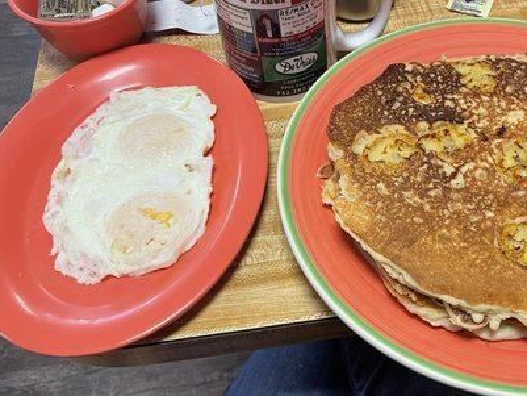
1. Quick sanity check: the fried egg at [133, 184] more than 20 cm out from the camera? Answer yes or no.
Yes
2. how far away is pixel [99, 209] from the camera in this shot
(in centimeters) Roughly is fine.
Pixel [99, 209] appears at a camera distance of 50 cm.
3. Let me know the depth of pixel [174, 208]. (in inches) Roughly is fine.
The range from the camera to pixel [174, 208] is 19 in.
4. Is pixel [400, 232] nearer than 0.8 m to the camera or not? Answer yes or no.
Yes
